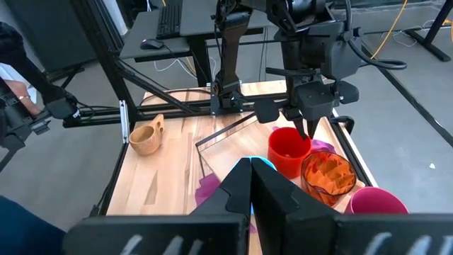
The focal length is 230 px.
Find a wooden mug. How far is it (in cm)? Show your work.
Pixel: (145, 137)
Opposite edges: (144, 125), (158, 148)
Apparent size = sqrt((158 - 144)**2 + (148 - 125)**2) = 27 px
Physical size ~ 9.2 cm
Depth = focal length * physical size / apparent size = 230 * 9.2 / 27 = 78.4 cm
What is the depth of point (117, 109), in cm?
93.2
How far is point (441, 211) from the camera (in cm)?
143.4
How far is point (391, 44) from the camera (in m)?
2.921
